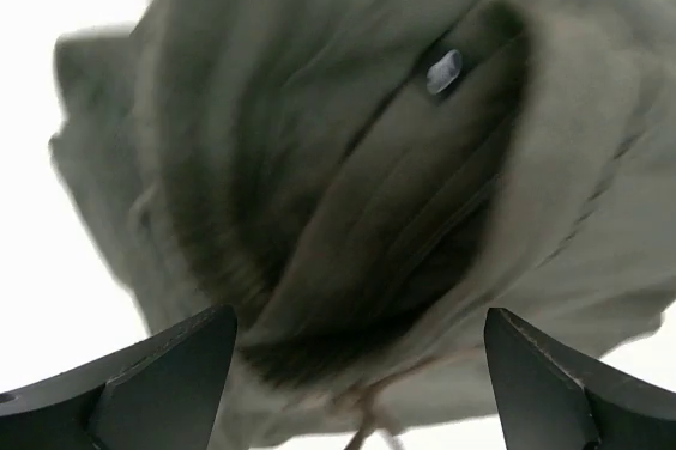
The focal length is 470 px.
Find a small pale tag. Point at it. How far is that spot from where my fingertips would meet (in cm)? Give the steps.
Where the fingertips would meet: at (357, 317), depth ≈ 14.9 cm
Small pale tag: at (444, 71), depth ≈ 16.2 cm
Ahead = object depth − fingertip depth = 16.2 − 14.9 = 1.3 cm
Right of the fingertips ≈ 2.9 cm
Down from the fingertips ≈ -8.3 cm
Straight-line distance = √(ahead² + right² + down²) = √(1.3² + 2.9² + (-8.3)²) = 8.9 cm
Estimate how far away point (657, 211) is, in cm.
17.4
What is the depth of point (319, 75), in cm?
16.4
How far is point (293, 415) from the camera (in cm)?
26.2
